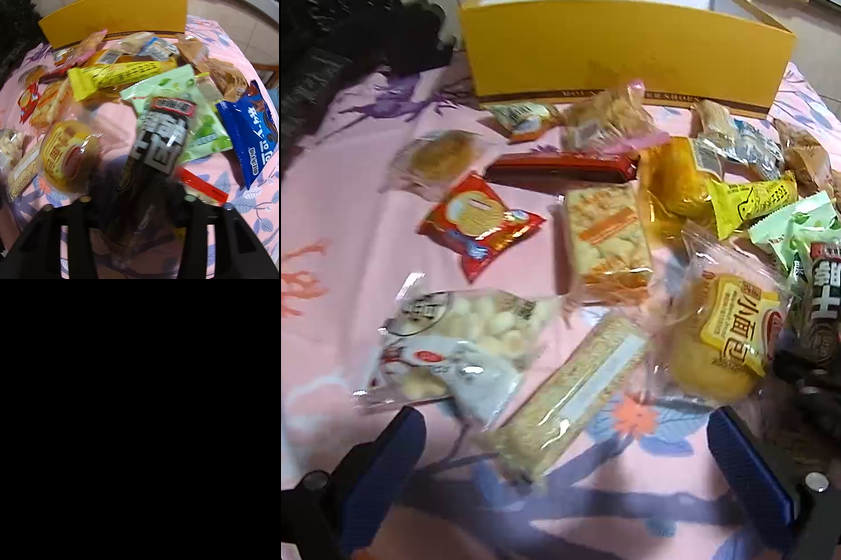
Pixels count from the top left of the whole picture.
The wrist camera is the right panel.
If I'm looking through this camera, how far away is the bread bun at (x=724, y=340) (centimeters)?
It's 15.7 centimetres away.

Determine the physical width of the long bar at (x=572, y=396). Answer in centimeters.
I'd say 2.9 centimetres.

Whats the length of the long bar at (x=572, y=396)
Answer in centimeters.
It's 10.3 centimetres long.

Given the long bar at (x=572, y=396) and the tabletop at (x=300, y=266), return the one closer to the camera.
Looks like the long bar.

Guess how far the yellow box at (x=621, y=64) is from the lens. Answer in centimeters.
I'd estimate 26.6 centimetres.

